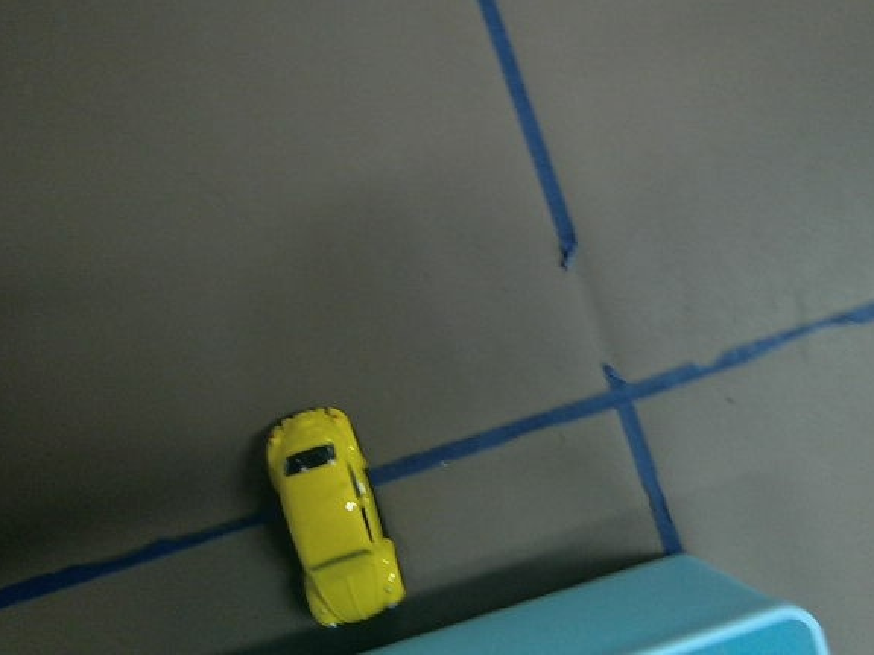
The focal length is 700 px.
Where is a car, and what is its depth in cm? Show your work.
Position in the image: (315, 461)
Edges: (302, 412), (364, 619)
Size in pixels = sqrt((364 - 302)^2 + (619 - 412)^2) = 216 px
Physical size ≈ 10.7 cm
Depth = focal length * physical size / size in pixels = 700 * 10.7 / 216 = 34.7 cm
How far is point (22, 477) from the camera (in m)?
0.365
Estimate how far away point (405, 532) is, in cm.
37.6
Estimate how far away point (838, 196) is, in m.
0.404
